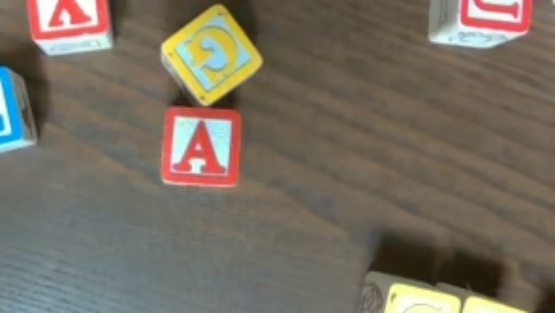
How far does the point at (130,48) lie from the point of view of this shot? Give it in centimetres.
26.3

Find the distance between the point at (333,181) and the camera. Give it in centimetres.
27.9

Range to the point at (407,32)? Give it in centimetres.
28.7

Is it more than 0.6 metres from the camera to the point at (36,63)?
no

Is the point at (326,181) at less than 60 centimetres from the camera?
yes

